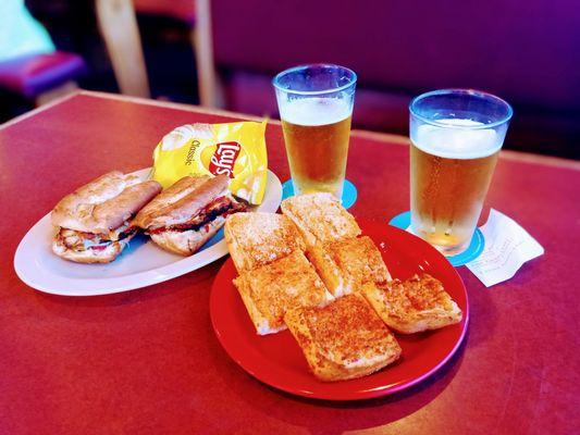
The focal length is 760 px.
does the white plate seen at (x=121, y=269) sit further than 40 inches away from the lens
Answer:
no
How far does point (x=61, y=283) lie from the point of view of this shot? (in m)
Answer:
0.698 metres
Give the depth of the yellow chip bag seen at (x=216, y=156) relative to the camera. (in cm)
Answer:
83.1 centimetres
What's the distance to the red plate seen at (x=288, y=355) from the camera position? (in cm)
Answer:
63.1 centimetres
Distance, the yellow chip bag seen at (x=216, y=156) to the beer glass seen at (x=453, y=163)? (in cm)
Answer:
26.7 centimetres
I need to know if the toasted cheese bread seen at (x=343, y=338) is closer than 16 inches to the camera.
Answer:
no
